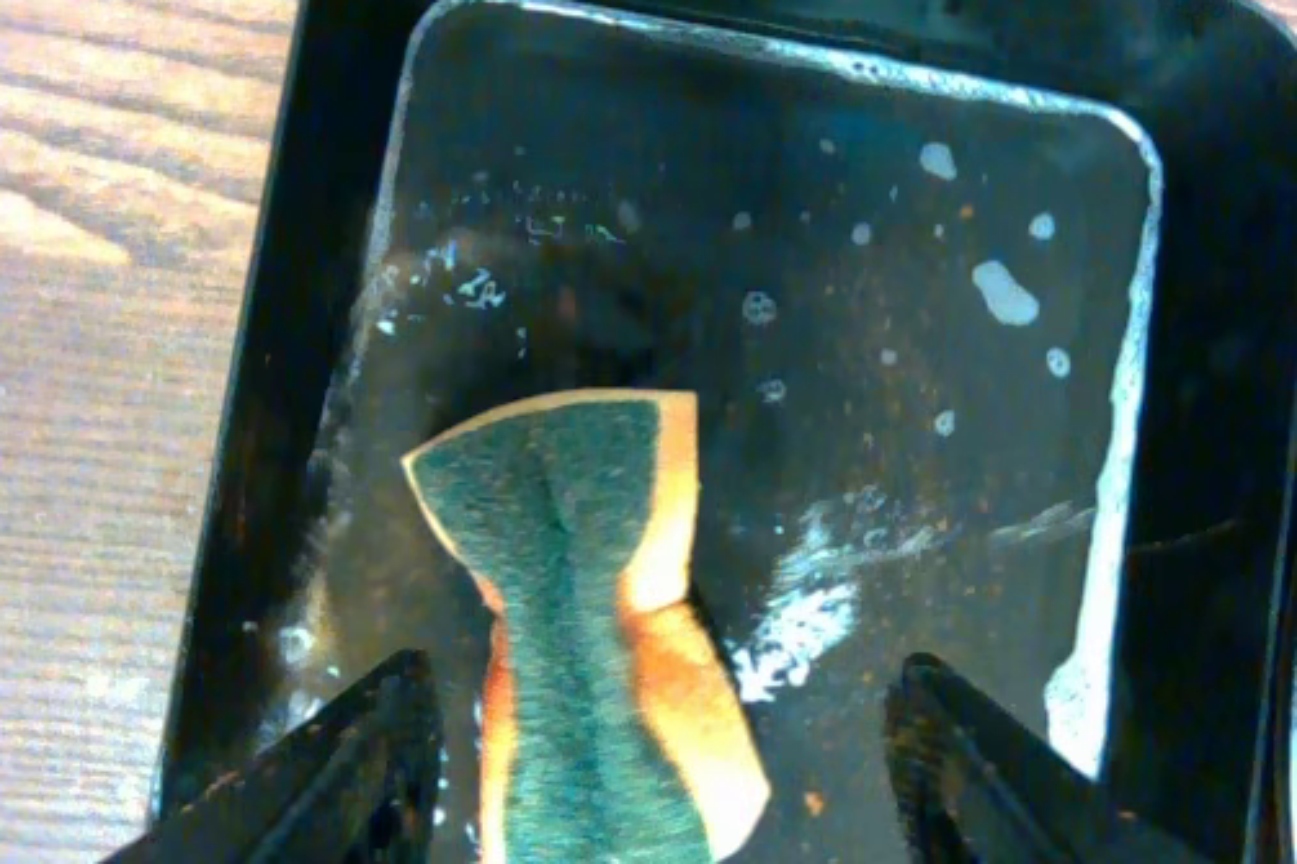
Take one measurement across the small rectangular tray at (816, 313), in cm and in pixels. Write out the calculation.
True size ~ 18.7 cm
Edges: (238, 353), (1287, 461)
Size in the image = sqrt((1287 - 238)**2 + (461 - 353)**2) = 1055 px
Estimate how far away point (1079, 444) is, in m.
0.19
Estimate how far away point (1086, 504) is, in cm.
18.6
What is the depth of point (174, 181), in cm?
17.7
